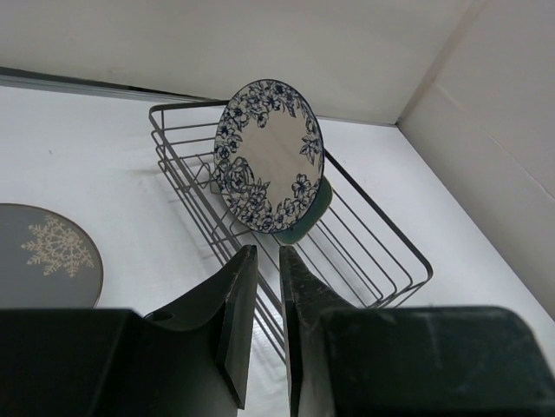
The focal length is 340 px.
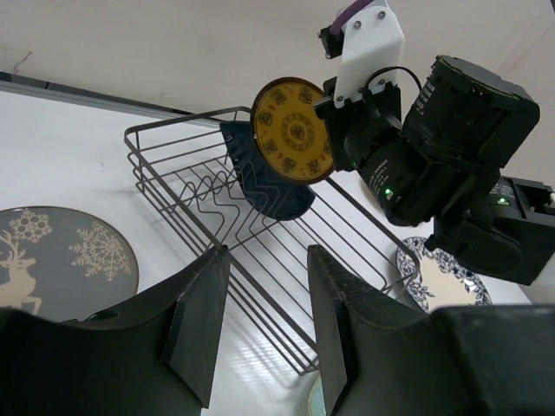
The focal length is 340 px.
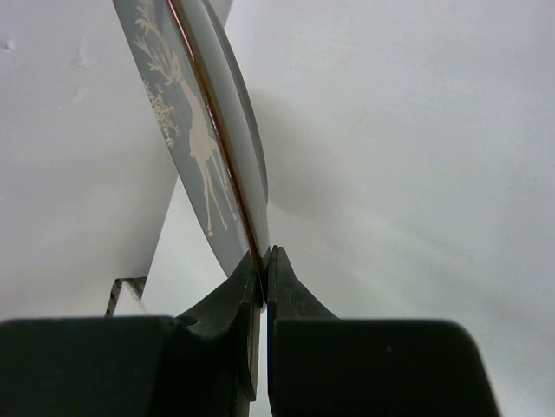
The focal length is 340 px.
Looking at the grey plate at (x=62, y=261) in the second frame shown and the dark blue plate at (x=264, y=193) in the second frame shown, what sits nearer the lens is the grey plate.
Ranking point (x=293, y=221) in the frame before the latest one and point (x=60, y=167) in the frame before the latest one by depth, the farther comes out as point (x=293, y=221) in the frame before the latest one.
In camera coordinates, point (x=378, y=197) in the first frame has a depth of 73.9 centimeters.
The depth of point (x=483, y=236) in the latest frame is 19.3 centimeters.
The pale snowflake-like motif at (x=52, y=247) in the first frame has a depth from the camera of 40.0 centimeters.
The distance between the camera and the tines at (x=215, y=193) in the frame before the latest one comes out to 59.3 centimeters.
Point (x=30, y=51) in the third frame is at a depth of 32.1 centimeters.
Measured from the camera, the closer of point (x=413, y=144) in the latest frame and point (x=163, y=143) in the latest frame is point (x=413, y=144) in the latest frame.
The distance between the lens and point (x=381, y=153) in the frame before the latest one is 27.5 centimeters.
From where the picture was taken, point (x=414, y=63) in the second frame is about 80.2 centimeters away.
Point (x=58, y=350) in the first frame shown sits 3.1 centimeters from the camera.
